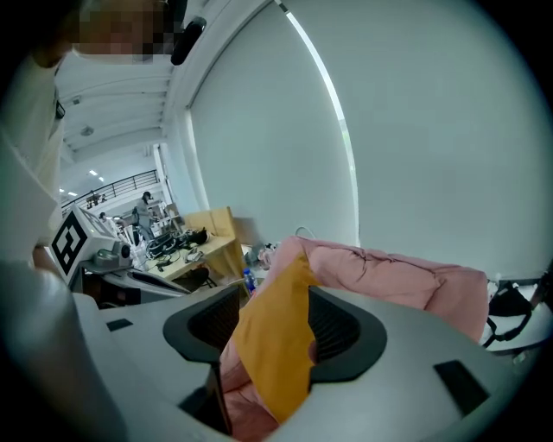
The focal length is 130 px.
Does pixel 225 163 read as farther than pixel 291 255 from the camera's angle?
Yes

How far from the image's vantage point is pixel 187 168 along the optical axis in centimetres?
145.6

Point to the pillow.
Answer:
(272, 346)

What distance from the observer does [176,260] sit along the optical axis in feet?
2.77

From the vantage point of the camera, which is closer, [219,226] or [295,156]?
[295,156]

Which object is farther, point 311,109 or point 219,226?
point 219,226

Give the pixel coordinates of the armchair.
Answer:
(406, 268)

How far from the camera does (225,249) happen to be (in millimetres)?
1073

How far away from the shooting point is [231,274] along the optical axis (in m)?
1.30

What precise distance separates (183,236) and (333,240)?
57.52 inches

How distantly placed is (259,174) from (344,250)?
0.82m

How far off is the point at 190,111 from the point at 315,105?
1.83 metres

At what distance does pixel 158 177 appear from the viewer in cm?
428.8

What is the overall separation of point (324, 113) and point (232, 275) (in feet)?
4.97

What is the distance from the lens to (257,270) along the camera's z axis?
1.10 metres

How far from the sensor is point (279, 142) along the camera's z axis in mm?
763

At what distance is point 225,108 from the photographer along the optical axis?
899 millimetres

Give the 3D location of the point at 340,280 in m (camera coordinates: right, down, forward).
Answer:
(0.183, 0.163, 0.322)

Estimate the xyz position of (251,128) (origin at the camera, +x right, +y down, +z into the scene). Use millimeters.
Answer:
(-169, -691, 837)
